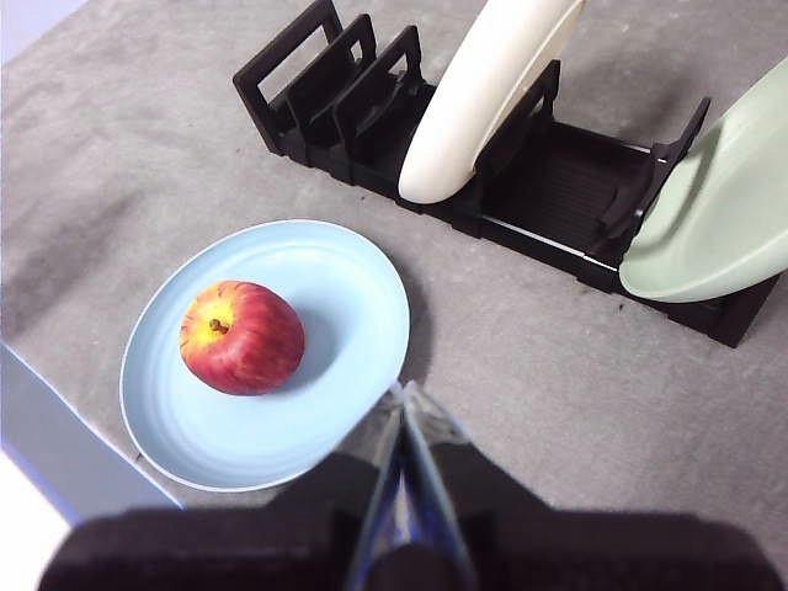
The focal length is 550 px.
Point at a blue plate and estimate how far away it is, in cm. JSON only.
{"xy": [212, 440], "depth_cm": 36.2}
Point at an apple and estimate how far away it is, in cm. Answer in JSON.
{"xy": [241, 335], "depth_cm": 32.8}
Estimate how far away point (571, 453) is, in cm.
32.0
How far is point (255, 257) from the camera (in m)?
0.427
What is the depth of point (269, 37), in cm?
60.6
